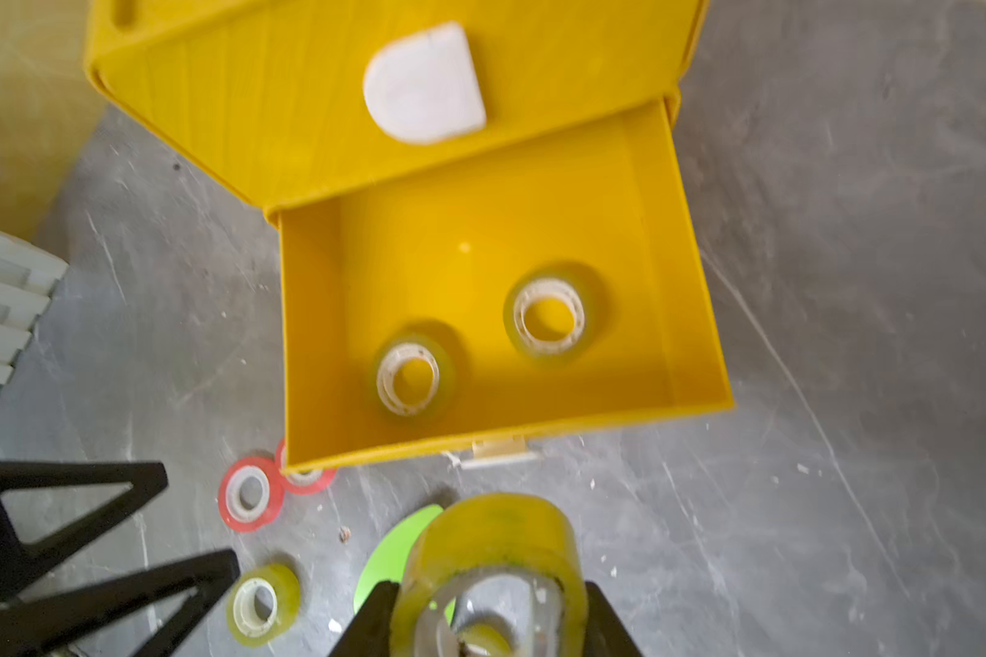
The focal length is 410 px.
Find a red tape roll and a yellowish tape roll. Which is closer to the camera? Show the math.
Red tape roll: pixel (244, 517), depth ≈ 31.7 cm
Yellowish tape roll: pixel (500, 532), depth ≈ 8.0 cm
Comparison: 8.0 < 31.7
Answer: yellowish tape roll
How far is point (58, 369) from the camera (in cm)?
39.1
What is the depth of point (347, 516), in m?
0.306
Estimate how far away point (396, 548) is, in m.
0.284
